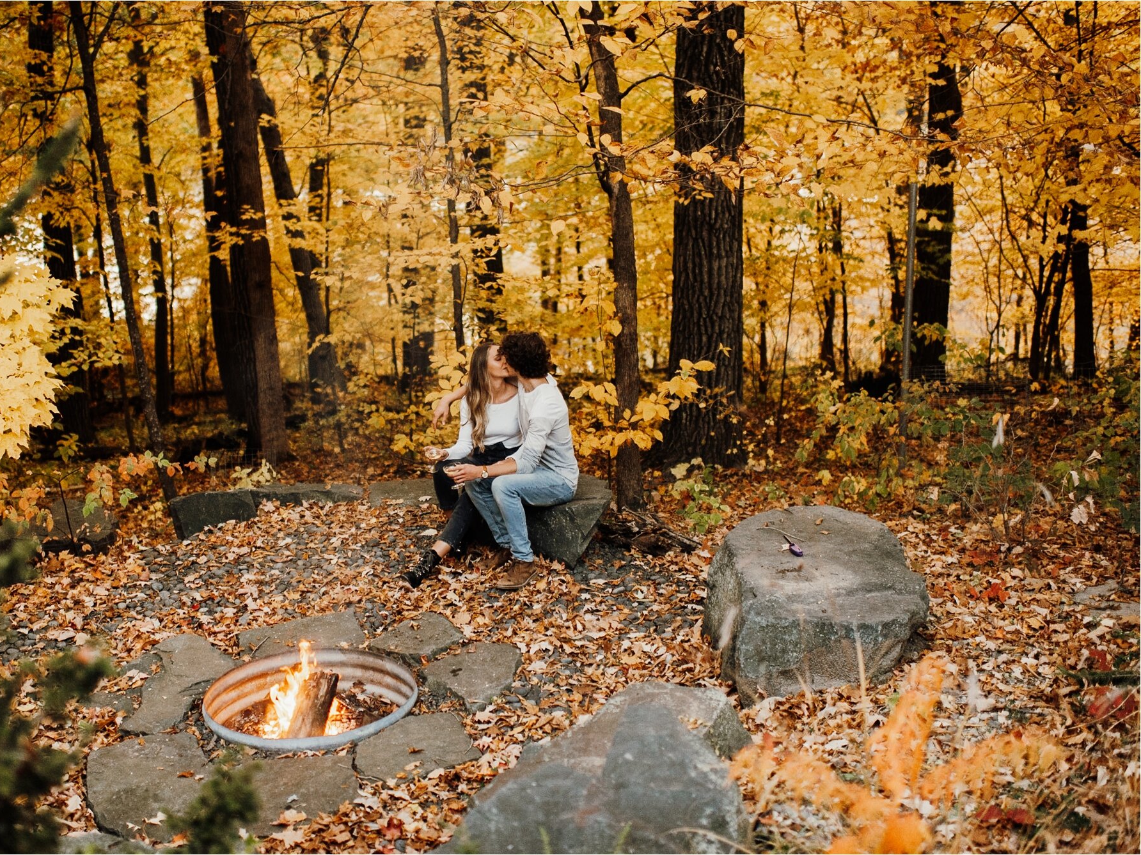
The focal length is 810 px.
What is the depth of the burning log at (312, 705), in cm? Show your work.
Edges: (322, 671), (303, 737)
Actual size: about 36.3 cm
Size in pixels = sqrt((322 - 303)^2 + (737 - 671)^2) = 69 px
Distance = focal length * actual size / size in pixels = 810 * 36.3 / 69 = 426.1 cm
